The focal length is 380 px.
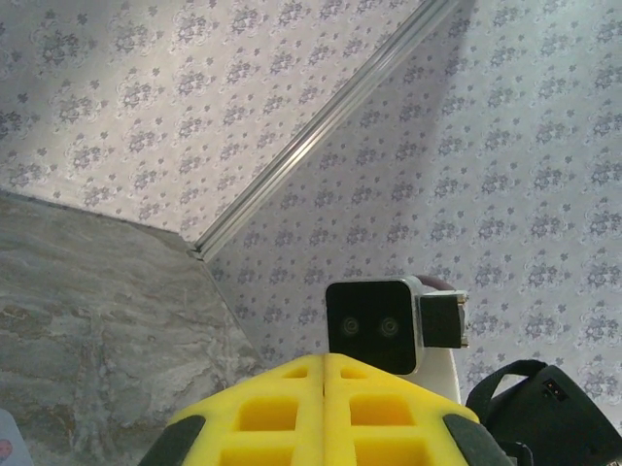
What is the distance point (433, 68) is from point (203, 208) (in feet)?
1.925

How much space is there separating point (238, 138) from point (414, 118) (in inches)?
14.54

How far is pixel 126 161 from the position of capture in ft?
2.140

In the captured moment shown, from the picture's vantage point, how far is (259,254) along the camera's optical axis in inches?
35.31

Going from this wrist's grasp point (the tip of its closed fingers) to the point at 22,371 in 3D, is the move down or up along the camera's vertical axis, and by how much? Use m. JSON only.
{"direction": "down", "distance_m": 0.106}

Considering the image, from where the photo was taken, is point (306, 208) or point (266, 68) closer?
point (266, 68)

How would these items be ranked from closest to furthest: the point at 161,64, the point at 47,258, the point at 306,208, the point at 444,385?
the point at 444,385 → the point at 47,258 → the point at 161,64 → the point at 306,208

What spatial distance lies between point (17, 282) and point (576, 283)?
0.820 m

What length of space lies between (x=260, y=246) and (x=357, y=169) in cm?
28.5

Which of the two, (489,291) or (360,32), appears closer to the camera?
(489,291)

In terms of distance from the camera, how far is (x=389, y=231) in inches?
30.78

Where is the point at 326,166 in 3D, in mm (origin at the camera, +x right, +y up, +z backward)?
(23, 153, -868)

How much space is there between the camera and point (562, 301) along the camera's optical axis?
2.092 feet

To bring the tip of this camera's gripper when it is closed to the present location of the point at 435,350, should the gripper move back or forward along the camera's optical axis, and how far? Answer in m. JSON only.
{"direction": "forward", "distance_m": 0.070}

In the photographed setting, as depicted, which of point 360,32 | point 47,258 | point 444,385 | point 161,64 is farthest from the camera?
point 360,32

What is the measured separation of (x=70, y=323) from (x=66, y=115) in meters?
0.292

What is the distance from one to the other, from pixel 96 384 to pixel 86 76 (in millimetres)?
403

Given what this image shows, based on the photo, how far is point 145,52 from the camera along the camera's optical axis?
541 millimetres

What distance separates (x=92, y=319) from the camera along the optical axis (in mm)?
501

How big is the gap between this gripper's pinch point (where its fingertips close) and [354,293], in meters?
0.084

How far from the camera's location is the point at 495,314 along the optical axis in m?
0.675

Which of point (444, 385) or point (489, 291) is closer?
point (444, 385)

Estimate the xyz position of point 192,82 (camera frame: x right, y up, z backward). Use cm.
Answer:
(-20.1, 24.8, -62.1)

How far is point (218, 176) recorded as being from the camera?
0.818 metres

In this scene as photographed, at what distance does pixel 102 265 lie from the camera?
0.594 meters

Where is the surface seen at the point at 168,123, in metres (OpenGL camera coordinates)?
(-0.252, 0.188, -0.650)

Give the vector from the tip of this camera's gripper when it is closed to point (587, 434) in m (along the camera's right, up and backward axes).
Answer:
(0.130, -0.062, -0.090)
